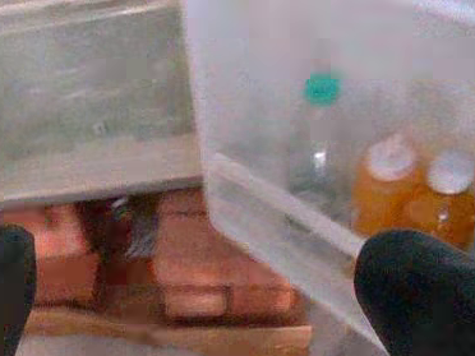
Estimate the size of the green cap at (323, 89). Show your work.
True size ≈ 3.0 cm
Edge pixels: (304, 89), (339, 89)
Apparent size = 339 − 304 = 35 px
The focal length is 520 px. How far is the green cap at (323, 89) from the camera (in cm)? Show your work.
Depth = focal length × true size / apparent size = 520 × 3.0 / 35 = 44.6 cm
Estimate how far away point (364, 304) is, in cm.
9.9
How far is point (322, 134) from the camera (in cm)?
52.9
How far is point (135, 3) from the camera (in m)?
0.648
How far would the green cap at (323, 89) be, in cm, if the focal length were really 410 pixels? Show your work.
Depth = focal length × true size / apparent size = 410 × 3.0 / 35 = 35.1 cm
